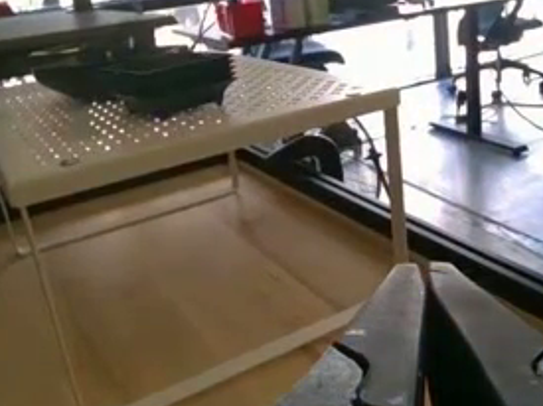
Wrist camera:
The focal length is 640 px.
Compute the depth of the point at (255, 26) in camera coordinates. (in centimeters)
239.8 cm
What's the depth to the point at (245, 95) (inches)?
16.9 in
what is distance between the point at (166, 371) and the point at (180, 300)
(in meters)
0.091 m
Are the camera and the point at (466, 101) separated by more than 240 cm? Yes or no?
yes
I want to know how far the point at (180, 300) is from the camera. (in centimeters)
50.8 cm
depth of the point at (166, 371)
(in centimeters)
42.3 cm
